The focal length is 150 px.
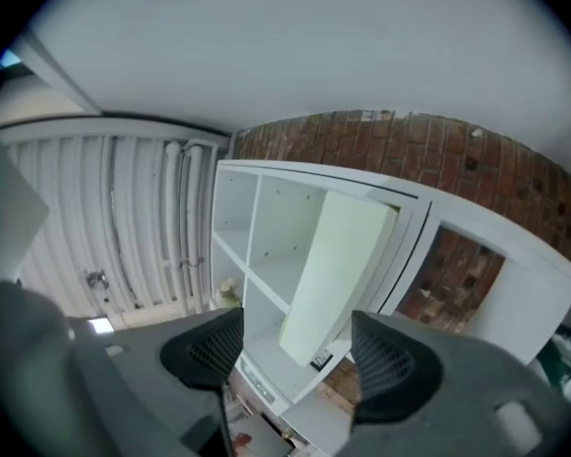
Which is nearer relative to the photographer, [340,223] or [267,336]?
[340,223]

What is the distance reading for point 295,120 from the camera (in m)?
0.68

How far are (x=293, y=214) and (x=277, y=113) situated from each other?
60.1 cm

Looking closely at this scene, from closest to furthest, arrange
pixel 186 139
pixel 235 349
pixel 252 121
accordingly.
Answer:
pixel 235 349 < pixel 252 121 < pixel 186 139

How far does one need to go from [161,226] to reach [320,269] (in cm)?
172.9

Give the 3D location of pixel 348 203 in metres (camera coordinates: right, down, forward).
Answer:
(0.060, -0.025, 0.138)

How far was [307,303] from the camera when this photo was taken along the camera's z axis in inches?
6.85

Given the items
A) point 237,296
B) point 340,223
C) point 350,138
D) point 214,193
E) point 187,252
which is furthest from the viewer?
point 187,252

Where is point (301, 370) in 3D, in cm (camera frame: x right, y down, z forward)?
(5.8, 59.0, 48.3)

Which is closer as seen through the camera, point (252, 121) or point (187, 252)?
point (252, 121)

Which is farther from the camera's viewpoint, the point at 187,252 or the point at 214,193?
the point at 187,252

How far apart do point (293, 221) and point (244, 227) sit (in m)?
0.33

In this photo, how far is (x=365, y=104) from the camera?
0.41 meters

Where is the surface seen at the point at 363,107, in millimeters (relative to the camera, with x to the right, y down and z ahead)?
(282, -450, 429)

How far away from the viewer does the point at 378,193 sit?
181mm

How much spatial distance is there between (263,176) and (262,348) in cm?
68.4

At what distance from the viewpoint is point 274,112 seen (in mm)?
680

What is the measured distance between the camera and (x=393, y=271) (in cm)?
16.8

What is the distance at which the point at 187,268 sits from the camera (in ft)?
4.25

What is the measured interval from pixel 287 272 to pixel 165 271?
1.73m

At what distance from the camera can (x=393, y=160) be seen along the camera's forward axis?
15.62 inches

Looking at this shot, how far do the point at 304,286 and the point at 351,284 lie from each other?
2.33 inches

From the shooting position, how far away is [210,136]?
1.14 meters
